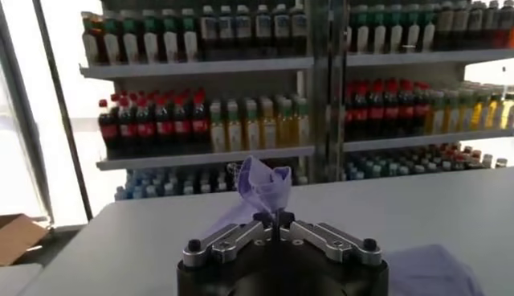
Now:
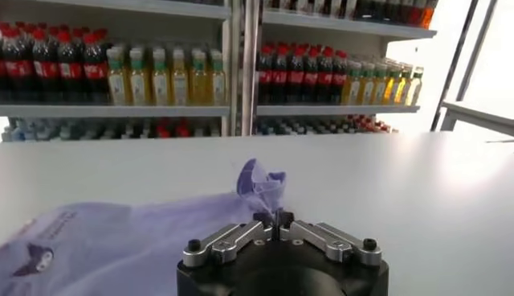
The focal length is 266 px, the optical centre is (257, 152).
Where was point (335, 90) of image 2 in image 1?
[417, 121]
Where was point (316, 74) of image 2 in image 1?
[396, 108]
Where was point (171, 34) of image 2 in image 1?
[252, 84]
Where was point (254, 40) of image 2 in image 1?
[340, 85]
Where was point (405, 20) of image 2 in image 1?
[489, 43]
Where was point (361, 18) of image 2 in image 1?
[440, 48]
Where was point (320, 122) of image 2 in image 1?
[401, 153]
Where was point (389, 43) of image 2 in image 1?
[467, 66]
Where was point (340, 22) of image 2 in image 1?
[417, 56]
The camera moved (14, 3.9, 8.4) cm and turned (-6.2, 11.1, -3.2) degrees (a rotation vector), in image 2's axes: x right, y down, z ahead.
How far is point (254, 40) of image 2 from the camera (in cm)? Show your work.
Match in image 1: (340, 85)
Lens distortion: small
Without the rotation = (340, 85) rotated by (6.2, -11.1, 3.2) degrees = (292, 60)
Parallax in x = 292 - 254 = 38 px
Pixels from centre = 292 - 257 = 35 px
Depth = (focal length * move right - pixels from centre * move ahead) / parallax = (266 * 14 - 35 * 8.4) / 38 = (3724 - 294) / 38 = 3430 / 38 = 90.3 cm
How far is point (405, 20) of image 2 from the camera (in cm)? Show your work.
Match in image 1: (489, 43)
Lens distortion: small
Without the rotation = (489, 43) rotated by (6.2, -11.1, 3.2) degrees = (424, 36)
Parallax in x = 424 - 405 = 19 px
Pixels from centre = 424 - 257 = 167 px
Depth = (focal length * move right - pixels from centre * move ahead) / parallax = (266 * 14 - 167 * 8.4) / 19 = (3724 - 1402.8) / 19 = 2321.2 / 19 = 122.2 cm
